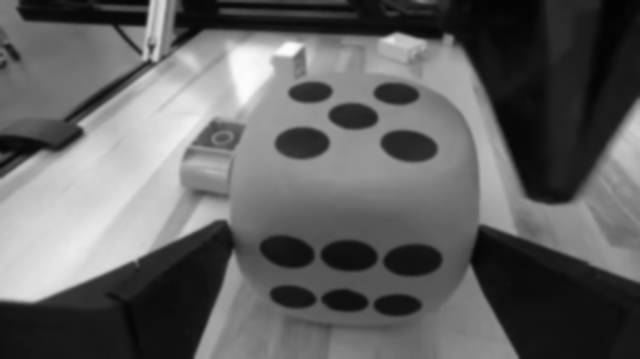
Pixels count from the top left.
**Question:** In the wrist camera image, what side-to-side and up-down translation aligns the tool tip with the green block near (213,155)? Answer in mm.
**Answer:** The offset is 74 mm to the left and 2 mm up.

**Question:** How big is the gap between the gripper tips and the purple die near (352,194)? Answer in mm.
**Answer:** It measures 26 mm.

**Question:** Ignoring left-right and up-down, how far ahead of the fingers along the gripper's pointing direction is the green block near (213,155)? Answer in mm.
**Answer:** It's 90 mm.

